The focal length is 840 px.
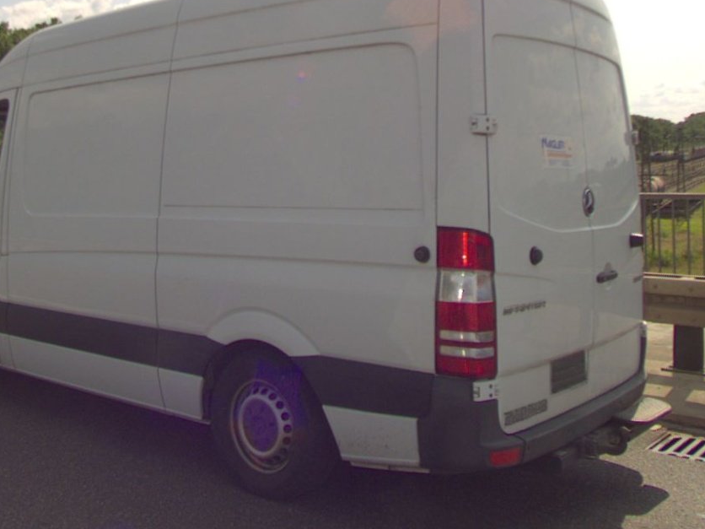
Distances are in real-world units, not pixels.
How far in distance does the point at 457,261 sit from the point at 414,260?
7.2 inches

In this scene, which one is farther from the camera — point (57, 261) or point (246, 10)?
point (57, 261)

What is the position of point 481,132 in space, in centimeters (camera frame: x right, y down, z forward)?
(49, -50, 330)

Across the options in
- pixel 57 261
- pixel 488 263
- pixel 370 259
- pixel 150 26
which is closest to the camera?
pixel 488 263

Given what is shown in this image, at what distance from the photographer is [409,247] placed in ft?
11.3

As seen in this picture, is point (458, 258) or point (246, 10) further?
point (246, 10)

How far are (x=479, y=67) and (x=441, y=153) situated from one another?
0.36m

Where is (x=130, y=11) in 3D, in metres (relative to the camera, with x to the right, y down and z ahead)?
(-1.28, -1.42, 4.67)

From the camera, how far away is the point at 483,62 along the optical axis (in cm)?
329

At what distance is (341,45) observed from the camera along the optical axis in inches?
145

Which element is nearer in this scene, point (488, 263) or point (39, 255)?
point (488, 263)

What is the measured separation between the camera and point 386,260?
3.49 meters

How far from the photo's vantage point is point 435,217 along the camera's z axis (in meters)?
3.40

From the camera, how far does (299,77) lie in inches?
151

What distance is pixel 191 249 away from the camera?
4217 millimetres

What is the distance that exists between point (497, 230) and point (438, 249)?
26cm

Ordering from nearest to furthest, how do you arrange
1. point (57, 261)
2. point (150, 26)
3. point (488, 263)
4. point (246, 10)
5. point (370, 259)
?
point (488, 263), point (370, 259), point (246, 10), point (150, 26), point (57, 261)

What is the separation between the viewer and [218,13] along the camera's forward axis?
4.17m

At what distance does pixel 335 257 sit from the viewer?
3.66m

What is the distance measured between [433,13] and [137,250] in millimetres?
2020

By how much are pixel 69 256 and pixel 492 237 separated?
106 inches

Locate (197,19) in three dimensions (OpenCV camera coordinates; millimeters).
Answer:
(-812, -1254, 4297)

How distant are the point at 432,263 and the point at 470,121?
56cm
